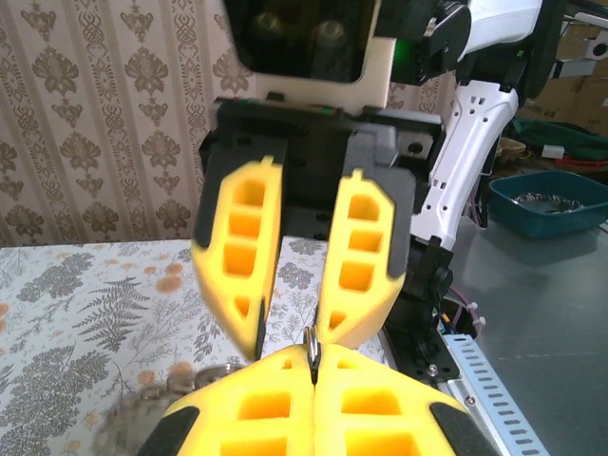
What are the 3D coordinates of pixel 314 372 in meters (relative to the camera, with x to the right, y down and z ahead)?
(0.002, 0.030, 0.076)

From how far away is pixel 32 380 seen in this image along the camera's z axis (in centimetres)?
43.6

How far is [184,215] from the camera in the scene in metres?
0.74

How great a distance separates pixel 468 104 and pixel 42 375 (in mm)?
592

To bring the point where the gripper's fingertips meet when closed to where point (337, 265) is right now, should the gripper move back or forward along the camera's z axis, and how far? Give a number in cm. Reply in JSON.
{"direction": "forward", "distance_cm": 2.4}

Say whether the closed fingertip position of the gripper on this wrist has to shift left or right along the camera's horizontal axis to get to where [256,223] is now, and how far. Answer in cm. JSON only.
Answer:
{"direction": "left", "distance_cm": 1.9}

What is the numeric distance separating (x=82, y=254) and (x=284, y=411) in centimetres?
71.0

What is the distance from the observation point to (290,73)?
131mm

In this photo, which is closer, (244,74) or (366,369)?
(366,369)

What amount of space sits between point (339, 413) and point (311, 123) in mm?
106

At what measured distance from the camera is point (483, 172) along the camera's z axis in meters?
0.74

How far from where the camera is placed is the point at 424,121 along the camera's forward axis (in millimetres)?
149

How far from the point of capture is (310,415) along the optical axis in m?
0.06

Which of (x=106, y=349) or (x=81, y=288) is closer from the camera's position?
(x=106, y=349)

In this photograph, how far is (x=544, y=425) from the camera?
1.315 ft

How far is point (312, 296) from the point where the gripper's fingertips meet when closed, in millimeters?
485

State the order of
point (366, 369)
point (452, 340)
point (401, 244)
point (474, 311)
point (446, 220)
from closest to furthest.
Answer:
1. point (366, 369)
2. point (401, 244)
3. point (446, 220)
4. point (452, 340)
5. point (474, 311)

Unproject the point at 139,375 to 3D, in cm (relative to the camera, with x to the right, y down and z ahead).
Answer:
(-20.4, 17.9, 44.6)

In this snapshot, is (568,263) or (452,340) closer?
(452,340)

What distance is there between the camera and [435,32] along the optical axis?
0.721 feet

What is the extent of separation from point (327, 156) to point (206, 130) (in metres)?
0.57

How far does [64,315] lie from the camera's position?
1.732 ft

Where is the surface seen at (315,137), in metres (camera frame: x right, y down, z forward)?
(0.003, -0.036, 0.144)

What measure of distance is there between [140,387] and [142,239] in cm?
39.9

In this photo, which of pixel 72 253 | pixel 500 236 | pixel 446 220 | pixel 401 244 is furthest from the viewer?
pixel 500 236

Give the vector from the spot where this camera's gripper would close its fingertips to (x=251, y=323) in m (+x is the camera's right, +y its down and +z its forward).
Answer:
(-0.019, -0.006, 0.017)

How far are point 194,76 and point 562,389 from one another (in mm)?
690
